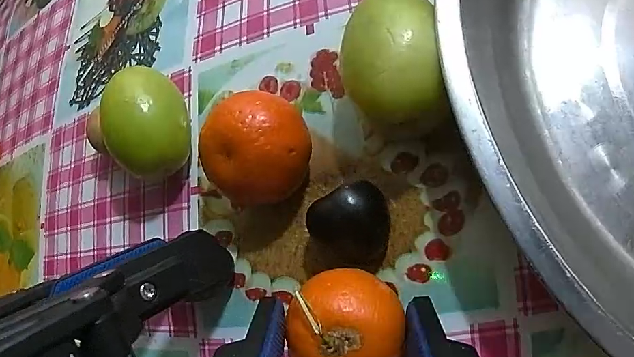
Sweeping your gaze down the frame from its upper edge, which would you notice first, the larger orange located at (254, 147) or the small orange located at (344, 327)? the larger orange
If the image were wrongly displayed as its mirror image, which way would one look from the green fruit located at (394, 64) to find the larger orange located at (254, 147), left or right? right
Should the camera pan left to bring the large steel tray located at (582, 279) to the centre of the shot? no
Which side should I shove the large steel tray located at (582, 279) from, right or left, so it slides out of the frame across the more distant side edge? right
